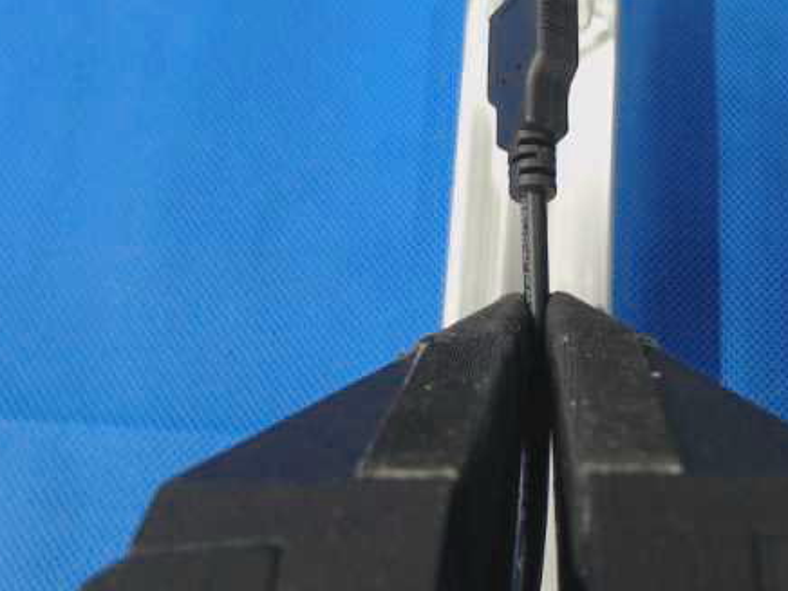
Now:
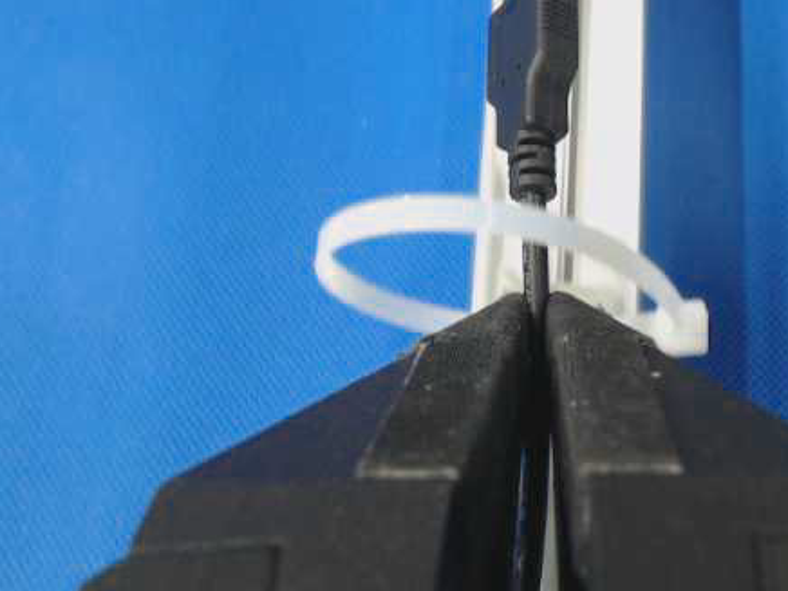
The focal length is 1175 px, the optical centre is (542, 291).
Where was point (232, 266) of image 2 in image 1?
out of view
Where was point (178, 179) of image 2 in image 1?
out of view
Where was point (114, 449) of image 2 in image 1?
[161, 109]
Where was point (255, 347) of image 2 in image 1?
[283, 29]
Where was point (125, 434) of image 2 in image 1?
[170, 98]
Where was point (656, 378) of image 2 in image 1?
on the gripper
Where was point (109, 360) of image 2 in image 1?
[154, 40]
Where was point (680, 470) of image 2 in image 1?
on the gripper
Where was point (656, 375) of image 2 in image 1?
on the gripper
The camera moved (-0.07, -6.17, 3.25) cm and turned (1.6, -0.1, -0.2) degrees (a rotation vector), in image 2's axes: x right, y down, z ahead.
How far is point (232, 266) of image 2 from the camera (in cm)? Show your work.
Match in image 1: out of view, so can't triangulate
Depth ~ 23.4 cm
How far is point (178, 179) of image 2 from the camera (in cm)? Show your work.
Match in image 1: out of view, so can't triangulate
Depth ~ 24.3 cm
